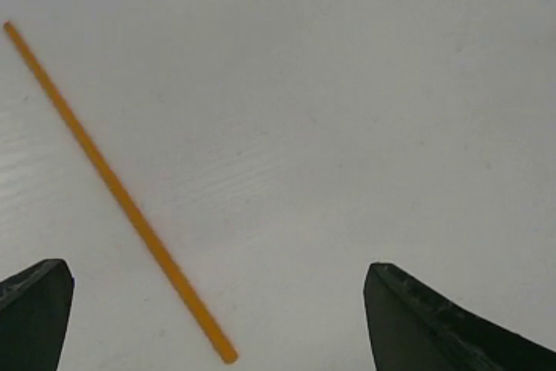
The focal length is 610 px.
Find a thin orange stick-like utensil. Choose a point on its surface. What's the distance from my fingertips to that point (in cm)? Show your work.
Where the fingertips would meet: pixel (217, 273), depth ≈ 14.9 cm
Thin orange stick-like utensil: pixel (122, 190), depth ≈ 28.1 cm
Ahead = object depth − fingertip depth = 28.1 − 14.9 = 13.2 cm
Right of the fingertips ≈ -4.9 cm
Down from the fingertips ≈ -2.3 cm
Total distance = √(ahead² + right² + down²) = √(13.2² + (-4.9)² + (-2.3)²) = 14.3 cm
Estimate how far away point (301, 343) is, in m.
0.29
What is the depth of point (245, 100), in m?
0.31
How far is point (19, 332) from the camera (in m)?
0.12
